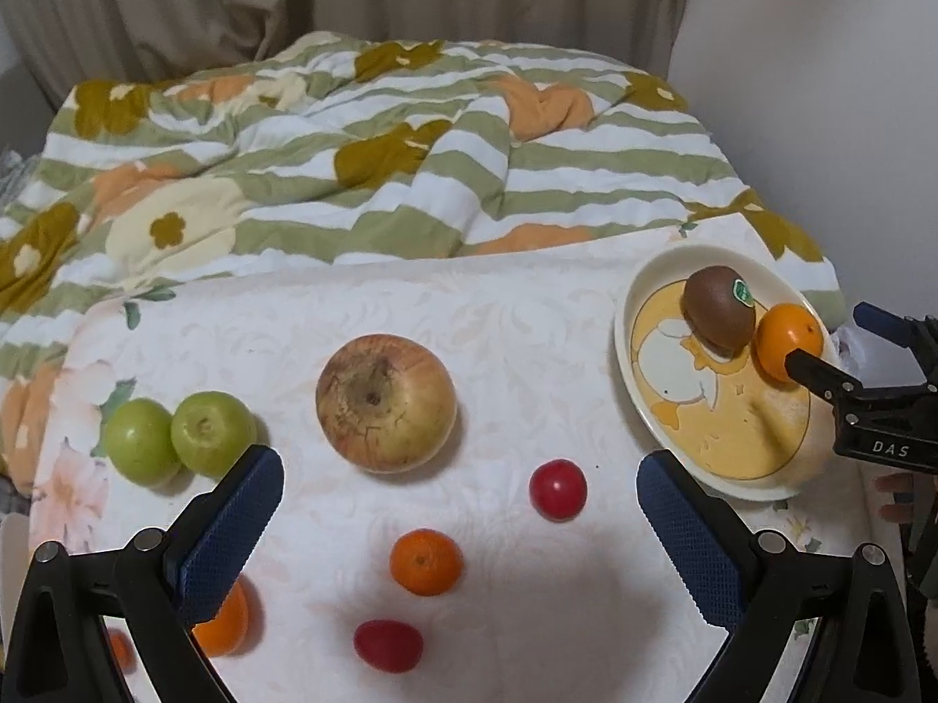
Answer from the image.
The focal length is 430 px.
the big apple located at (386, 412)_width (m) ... 0.070
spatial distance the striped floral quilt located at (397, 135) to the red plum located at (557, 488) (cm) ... 64.9
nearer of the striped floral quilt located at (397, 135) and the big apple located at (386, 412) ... big apple
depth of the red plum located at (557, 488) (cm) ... 20.5
